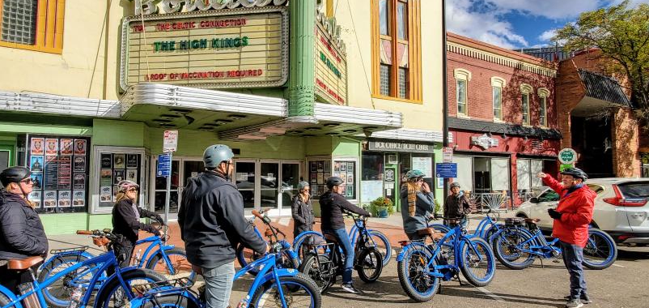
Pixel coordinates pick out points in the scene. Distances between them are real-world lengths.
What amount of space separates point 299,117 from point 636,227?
771 centimetres

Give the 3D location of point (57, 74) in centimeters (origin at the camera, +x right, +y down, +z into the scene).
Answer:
(-729, -217, 1082)

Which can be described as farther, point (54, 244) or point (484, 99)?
point (484, 99)

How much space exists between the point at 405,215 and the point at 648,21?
21.2m

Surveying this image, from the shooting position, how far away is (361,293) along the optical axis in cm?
618

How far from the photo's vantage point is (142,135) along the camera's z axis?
12164 mm

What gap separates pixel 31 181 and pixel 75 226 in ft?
26.6

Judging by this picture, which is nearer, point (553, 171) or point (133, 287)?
point (133, 287)

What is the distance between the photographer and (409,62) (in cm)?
1884

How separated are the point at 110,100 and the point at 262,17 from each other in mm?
4977

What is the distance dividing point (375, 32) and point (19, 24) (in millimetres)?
12591

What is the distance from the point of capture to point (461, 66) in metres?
21.0

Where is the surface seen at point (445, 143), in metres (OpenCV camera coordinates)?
(3.94, -0.34, 14.39)

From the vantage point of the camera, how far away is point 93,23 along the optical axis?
1147cm

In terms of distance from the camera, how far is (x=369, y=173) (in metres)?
17.4

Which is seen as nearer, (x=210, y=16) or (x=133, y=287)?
(x=133, y=287)

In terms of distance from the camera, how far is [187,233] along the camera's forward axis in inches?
137

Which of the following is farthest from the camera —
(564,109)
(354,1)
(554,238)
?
(564,109)

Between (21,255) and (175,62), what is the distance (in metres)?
9.17

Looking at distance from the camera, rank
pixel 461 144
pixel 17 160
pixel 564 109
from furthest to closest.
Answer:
pixel 564 109
pixel 461 144
pixel 17 160

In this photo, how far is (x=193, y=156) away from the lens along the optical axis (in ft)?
47.4

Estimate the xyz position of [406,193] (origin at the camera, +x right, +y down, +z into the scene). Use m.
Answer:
(1.25, 0.61, 6.74)

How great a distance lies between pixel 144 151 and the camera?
40.2 ft
